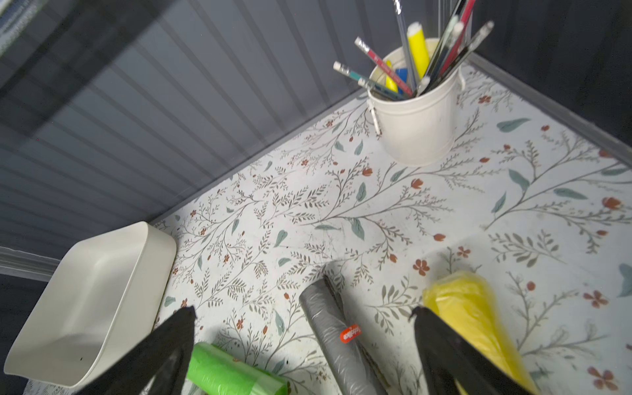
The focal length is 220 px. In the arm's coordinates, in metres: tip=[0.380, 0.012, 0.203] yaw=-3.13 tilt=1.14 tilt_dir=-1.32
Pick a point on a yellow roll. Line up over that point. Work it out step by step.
Yellow roll: at (459, 298)
Going straight down, the gripper lands at: (390, 345)
Offset right in the picture ≈ 0.072 m
Offset up in the picture ≈ 0.029 m
Picture right, in the arm's axes = (cos(yaw), sin(yaw)) = (cos(-3.13), sin(-3.13)) = (-1.000, -0.012)
Picture up, in the arm's axes = (-sin(yaw), cos(yaw)) = (0.012, -1.000)
Move = offset right × picture right + offset up × picture up = 0.072 × (-1.000, -0.012) + 0.029 × (0.012, -1.000) = (-0.072, -0.030) m
Target = tip + move = (0.380, 0.012) + (-0.072, -0.030) = (0.308, -0.018) m
Length of the move = √((-0.072)² + (-0.030)²) = 0.078 m
Already lined up (within 0.02 m)? 0.078 ≥ 0.02, so no
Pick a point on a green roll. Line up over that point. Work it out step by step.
Green roll: at (218, 373)
Going straight down, the gripper lands at: (390, 345)
Offset right in the picture ≈ -0.200 m
Offset up in the picture ≈ -0.026 m
Picture right, in the arm's axes = (cos(yaw), sin(yaw)) = (cos(-3.13), sin(-3.13)) = (-1.000, -0.012)
Picture up, in the arm's axes = (-sin(yaw), cos(yaw)) = (0.012, -1.000)
Move = offset right × picture right + offset up × picture up = -0.200 × (-1.000, -0.012) + (-0.026) × (0.012, -1.000) = (0.200, 0.028) m
Target = tip + move = (0.380, 0.012) + (0.200, 0.028) = (0.580, 0.040) m
Length of the move = √(0.200² + 0.028²) = 0.202 m
Already lined up (within 0.02 m)? 0.202 ≥ 0.02, so no
